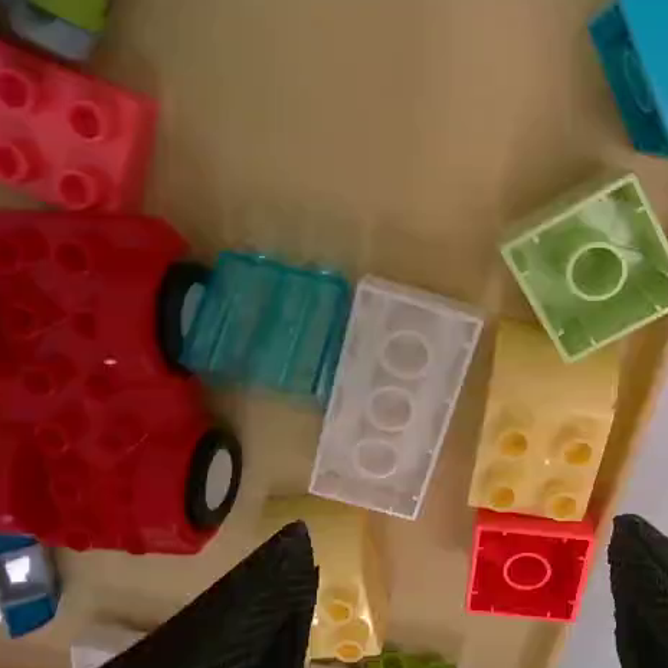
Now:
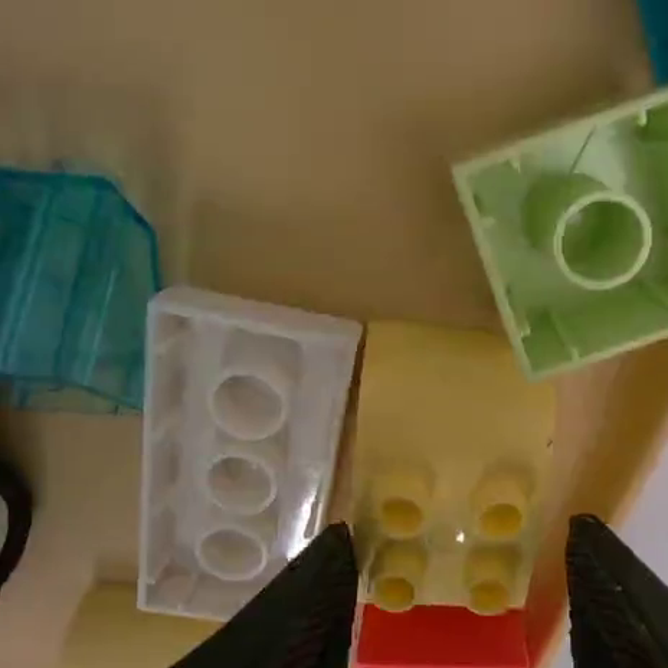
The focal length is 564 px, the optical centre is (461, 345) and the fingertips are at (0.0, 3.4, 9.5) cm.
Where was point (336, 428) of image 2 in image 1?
[463, 375]
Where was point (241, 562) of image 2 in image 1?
[381, 466]
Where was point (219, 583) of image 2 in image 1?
[362, 480]
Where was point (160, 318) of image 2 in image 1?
[360, 294]
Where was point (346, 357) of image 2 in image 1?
[473, 330]
